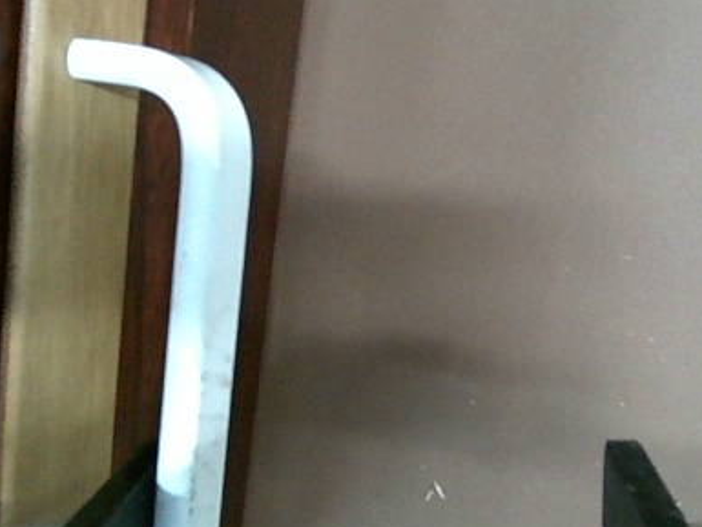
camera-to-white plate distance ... Not in this picture
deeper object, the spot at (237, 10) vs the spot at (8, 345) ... The spot at (237, 10)
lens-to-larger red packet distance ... Larger red packet not visible
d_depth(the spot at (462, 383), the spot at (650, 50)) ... 43 millimetres
